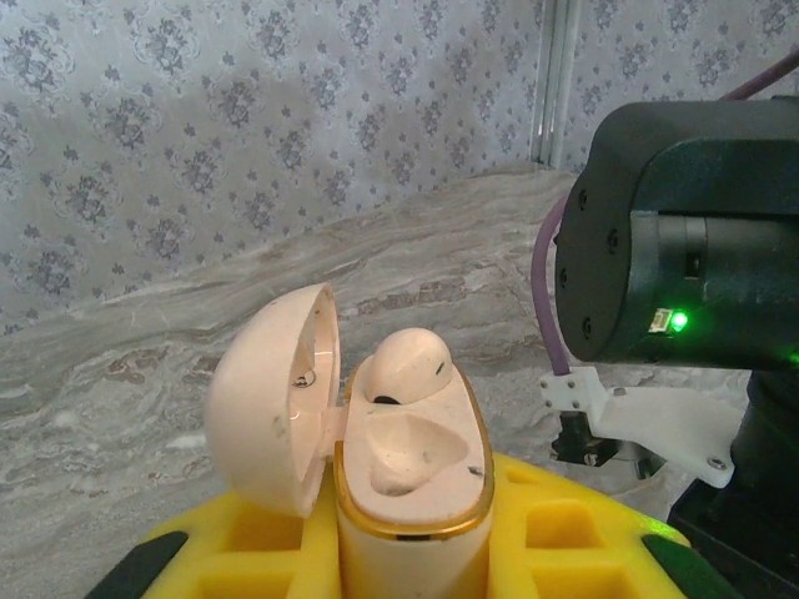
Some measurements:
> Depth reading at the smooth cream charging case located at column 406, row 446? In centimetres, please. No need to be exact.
7 cm
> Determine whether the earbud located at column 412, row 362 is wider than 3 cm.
no
